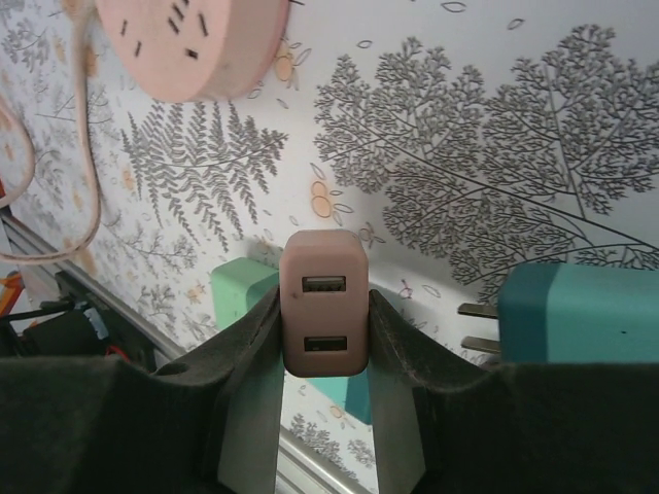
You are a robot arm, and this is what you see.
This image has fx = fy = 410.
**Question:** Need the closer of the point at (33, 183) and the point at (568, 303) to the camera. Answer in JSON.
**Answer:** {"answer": "point at (568, 303)"}

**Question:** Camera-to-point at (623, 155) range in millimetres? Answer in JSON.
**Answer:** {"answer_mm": 106}

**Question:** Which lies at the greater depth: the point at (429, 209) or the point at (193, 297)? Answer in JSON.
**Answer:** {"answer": "point at (193, 297)"}

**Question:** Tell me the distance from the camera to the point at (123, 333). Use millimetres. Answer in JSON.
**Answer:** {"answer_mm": 382}

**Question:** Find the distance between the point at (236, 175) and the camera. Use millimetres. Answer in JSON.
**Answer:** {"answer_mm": 211}

